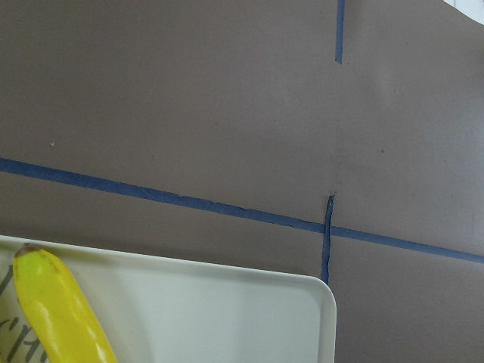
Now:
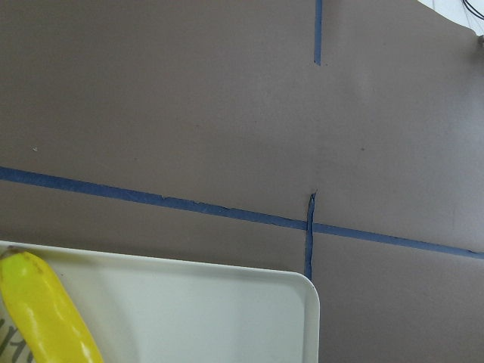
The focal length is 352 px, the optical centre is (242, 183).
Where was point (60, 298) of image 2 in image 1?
[75, 298]
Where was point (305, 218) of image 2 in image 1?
[323, 221]
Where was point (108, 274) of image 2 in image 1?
[124, 273]
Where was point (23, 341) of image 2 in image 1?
[36, 340]
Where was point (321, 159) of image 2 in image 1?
[340, 161]
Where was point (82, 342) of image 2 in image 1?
[97, 344]
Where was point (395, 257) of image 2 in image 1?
[413, 263]
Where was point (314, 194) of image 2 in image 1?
[332, 197]
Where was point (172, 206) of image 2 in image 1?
[189, 206]
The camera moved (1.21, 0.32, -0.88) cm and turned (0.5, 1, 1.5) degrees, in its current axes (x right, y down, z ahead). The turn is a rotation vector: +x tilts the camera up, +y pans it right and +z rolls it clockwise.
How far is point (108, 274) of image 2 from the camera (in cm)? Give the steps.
Match in image 1: (124, 273)
Lens distortion: small
Without the rotation = (124, 273) rotated by (-0.5, -1, -1.5) degrees = (119, 280)
Parallax in x = 119 − 108 = 11 px
Pixels from centre = 119 − 242 = -123 px
Depth = (focal length × move right − pixels from centre × move ahead) / parallax = (352 × 1.21 − (-123) × (-0.88)) / 11 = (425.92 − 108.24) / 11 = 317.68 / 11 = 28.9 cm
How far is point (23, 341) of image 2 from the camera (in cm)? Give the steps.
Match in image 1: (36, 340)
Lens distortion: small
Without the rotation = (36, 340) rotated by (-0.5, -1, -1.5) degrees = (31, 351)
Parallax in y = 351 − 341 = 10 px
Pixels from centre = 351 − 183 = 168 px
Depth = (focal length × move down − pixels from centre × move ahead) / parallax = (352 × 0.32 − 168 × (-0.88)) / 10 = (112.64 − (-147.84)) / 10 = 260.48 / 10 = 26.0 cm
